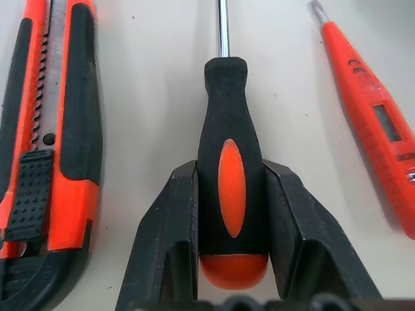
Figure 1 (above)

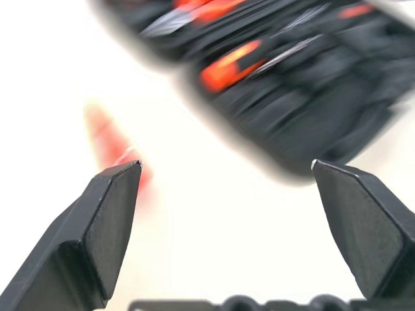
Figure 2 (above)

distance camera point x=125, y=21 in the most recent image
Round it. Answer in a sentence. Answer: The depth is 22 centimetres.
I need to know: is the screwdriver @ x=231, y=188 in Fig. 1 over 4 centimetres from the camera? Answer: yes
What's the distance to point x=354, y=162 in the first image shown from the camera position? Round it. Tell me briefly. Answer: Somewhere near 10 centimetres.
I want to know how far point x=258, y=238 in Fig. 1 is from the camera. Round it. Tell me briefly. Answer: Roughly 8 centimetres.
